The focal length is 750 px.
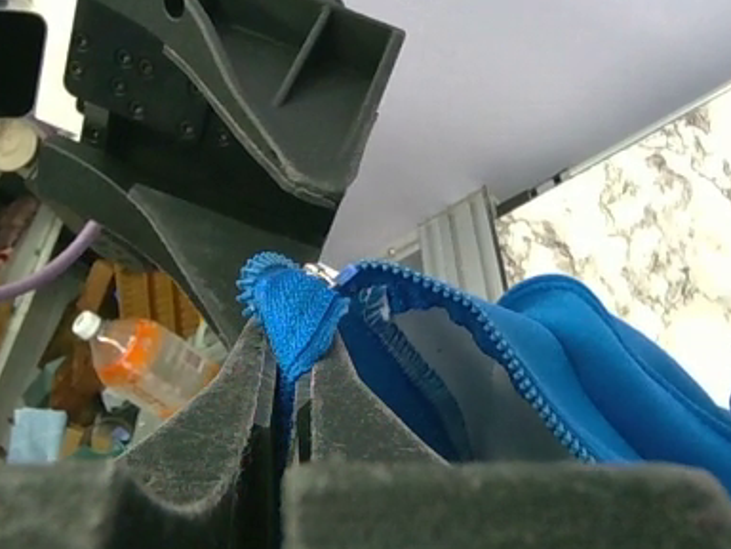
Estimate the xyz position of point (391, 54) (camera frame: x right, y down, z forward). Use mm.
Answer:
(7, -61, 204)

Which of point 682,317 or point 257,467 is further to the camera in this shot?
point 682,317

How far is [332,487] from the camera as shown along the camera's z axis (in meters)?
0.033

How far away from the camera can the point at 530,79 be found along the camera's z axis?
765 mm

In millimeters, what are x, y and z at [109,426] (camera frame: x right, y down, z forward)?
(-800, 471, 2317)

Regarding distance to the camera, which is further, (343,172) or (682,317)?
(682,317)

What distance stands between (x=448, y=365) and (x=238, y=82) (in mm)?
84

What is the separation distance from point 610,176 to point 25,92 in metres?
0.620

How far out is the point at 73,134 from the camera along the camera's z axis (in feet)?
0.857

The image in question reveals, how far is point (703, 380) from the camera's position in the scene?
57.3cm

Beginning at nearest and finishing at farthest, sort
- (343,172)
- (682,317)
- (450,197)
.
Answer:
1. (343,172)
2. (682,317)
3. (450,197)

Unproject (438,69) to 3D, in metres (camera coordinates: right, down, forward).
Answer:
(0.074, -0.209, 0.755)

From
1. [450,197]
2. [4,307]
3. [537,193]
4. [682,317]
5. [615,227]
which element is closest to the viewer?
[682,317]

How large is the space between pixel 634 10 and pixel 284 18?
597 millimetres

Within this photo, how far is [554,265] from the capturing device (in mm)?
734

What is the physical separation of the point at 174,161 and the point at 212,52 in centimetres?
7.2

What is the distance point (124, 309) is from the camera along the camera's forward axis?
2508 millimetres

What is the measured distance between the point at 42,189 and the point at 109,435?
2187 mm

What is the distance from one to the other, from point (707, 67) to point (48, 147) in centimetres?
70.2

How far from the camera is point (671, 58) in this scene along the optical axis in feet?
2.447

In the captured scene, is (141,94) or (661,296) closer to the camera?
(141,94)

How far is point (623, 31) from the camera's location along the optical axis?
2.377 ft

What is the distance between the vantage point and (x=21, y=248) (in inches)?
108.78
